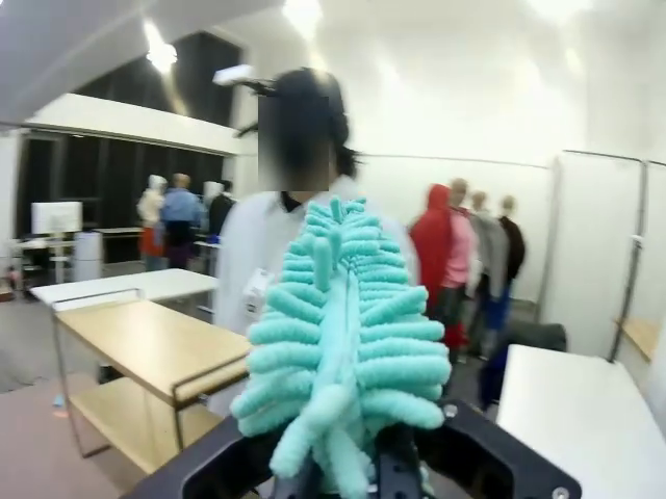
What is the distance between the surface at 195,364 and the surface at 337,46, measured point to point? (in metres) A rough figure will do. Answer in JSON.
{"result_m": 6.6}
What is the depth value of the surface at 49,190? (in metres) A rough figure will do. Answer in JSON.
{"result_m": 4.9}
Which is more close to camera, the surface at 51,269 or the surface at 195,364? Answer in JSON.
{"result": "surface at 195,364"}
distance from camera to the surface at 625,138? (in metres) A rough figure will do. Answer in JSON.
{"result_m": 4.3}
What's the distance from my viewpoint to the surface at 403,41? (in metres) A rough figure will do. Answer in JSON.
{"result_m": 5.3}
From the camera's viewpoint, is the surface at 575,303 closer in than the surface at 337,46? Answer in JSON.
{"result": true}
